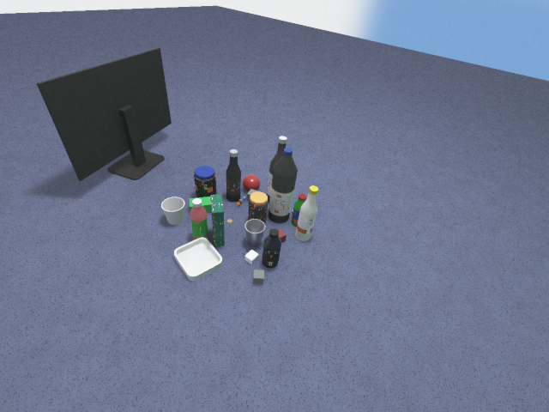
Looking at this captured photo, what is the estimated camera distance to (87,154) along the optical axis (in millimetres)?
1063

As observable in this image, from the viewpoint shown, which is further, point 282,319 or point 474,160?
point 474,160

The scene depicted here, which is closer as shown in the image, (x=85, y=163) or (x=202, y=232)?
(x=202, y=232)

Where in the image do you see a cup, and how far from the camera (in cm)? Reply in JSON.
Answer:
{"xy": [254, 227], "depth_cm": 103.7}

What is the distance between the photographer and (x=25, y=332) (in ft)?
2.41

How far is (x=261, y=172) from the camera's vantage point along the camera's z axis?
4.567ft

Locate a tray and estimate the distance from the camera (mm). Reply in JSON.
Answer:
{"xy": [198, 258], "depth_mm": 962}

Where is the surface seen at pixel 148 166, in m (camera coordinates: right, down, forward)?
(-0.593, -0.188, 1.326)

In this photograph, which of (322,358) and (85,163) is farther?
(85,163)

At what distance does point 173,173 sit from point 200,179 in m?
0.28

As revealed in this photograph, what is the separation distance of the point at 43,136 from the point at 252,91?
1400mm

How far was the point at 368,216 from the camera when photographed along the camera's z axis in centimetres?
122.1

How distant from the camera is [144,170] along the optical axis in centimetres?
129.7

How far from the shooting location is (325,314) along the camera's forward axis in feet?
2.81

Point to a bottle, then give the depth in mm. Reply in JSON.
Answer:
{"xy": [307, 215], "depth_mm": 990}

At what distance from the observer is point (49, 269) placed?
0.88 m

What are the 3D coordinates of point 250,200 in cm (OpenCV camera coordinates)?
(-8.7, -2.1, 103.5)

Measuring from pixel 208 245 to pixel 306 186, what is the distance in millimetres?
570

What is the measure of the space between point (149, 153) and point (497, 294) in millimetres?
1571

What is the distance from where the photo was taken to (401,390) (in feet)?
2.36
